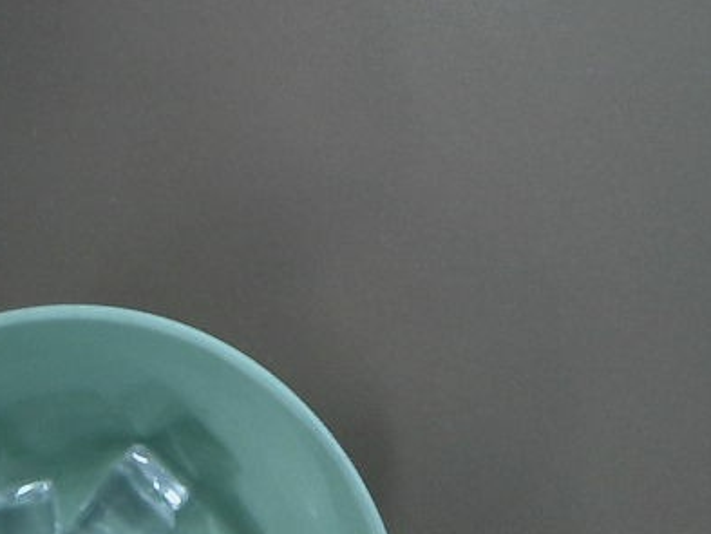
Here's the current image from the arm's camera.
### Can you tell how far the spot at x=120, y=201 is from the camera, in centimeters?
roughly 23.2 centimeters

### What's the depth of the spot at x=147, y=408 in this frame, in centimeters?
roughly 21.2 centimeters

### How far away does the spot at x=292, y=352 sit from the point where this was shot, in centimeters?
roughly 22.9 centimeters

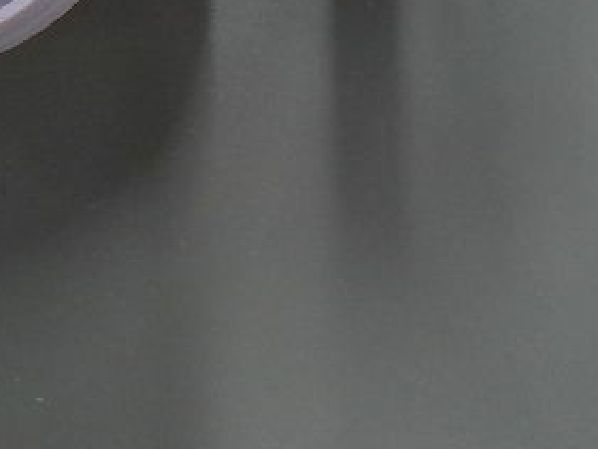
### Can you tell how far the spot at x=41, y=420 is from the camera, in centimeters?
roughly 36.1 centimeters

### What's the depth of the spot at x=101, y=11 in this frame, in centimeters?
roughly 37.3 centimeters

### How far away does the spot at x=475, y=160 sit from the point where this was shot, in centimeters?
roughly 36.6 centimeters

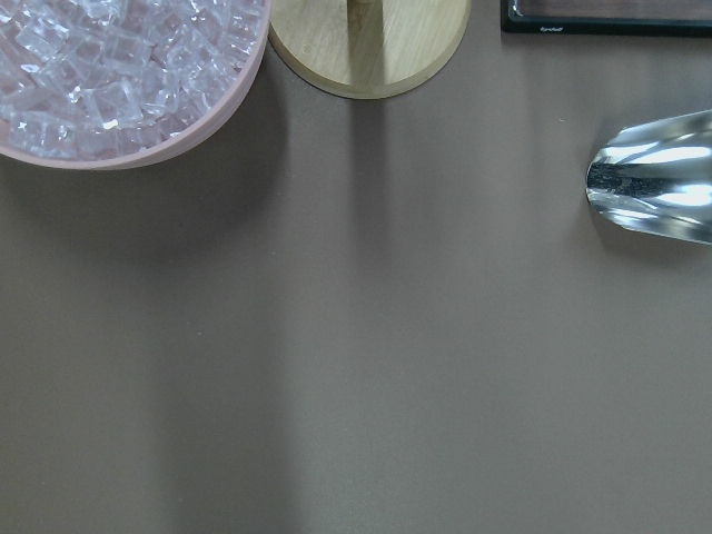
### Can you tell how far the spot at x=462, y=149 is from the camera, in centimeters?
roughly 37.3 centimeters

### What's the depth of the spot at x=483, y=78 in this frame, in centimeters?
roughly 37.5 centimeters

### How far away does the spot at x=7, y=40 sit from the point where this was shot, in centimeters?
roughly 31.2 centimeters

